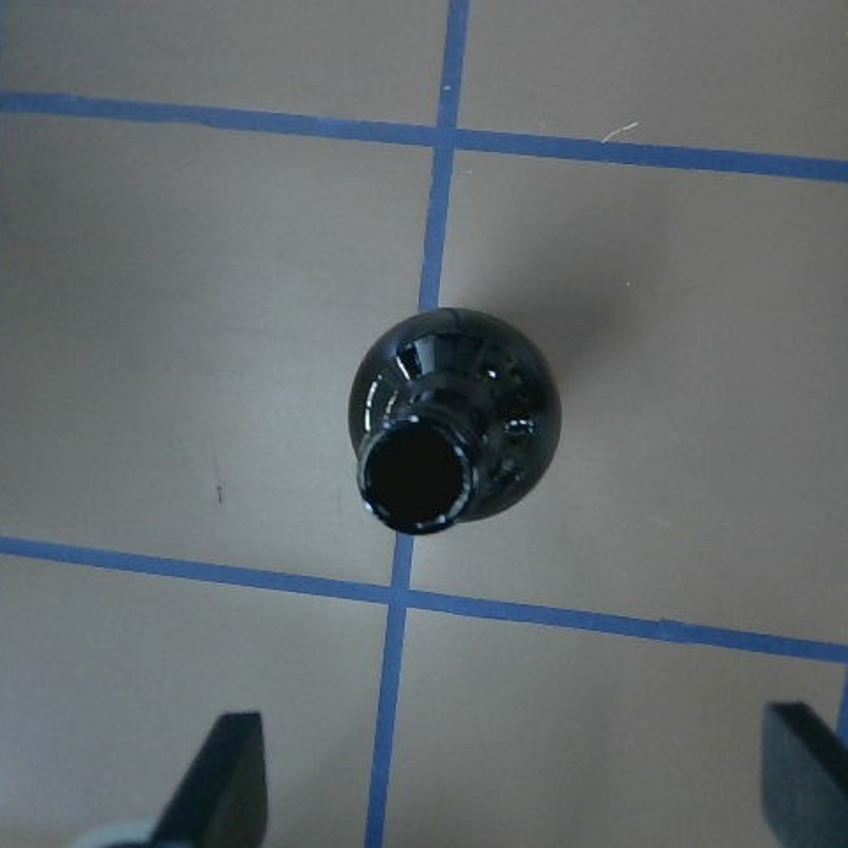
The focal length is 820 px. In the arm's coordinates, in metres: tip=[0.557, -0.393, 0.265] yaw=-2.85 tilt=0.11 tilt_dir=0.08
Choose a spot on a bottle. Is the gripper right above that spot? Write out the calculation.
Bottle: pixel (446, 467)
Going straight down, the gripper lands at: (527, 499)
Offset right in the picture ≈ -0.014 m
Offset up in the picture ≈ 0.049 m
Picture right, in the arm's axes = (cos(yaw), sin(yaw)) = (cos(-2.85), sin(-2.85)) = (-0.958, -0.287)
Picture up, in the arm's axes = (-sin(yaw), cos(yaw)) = (0.287, -0.958)
Move = offset right × picture right + offset up × picture up = -0.014 × (-0.958, -0.287) + 0.049 × (0.287, -0.958) = (0.027, -0.043) m
Target = tip + move = (0.557, -0.393) + (0.027, -0.043) = (0.584, -0.436) m
Distance to move = √(0.027² + (-0.043)²) = 0.051 m
Lined up (within 0.02 m)? 0.051 ≥ 0.02, so no
